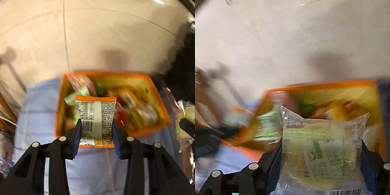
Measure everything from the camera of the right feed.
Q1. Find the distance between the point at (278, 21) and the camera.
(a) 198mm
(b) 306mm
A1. b

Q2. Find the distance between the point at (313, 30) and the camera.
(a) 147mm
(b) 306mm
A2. b

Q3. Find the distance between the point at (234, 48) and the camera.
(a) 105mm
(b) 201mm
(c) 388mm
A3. c

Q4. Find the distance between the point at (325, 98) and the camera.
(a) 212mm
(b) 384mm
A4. b

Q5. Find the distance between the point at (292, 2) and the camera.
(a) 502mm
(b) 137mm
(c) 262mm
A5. c

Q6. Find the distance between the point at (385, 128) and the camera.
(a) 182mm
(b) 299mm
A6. b

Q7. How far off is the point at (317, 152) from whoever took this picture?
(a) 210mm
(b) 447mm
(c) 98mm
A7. c

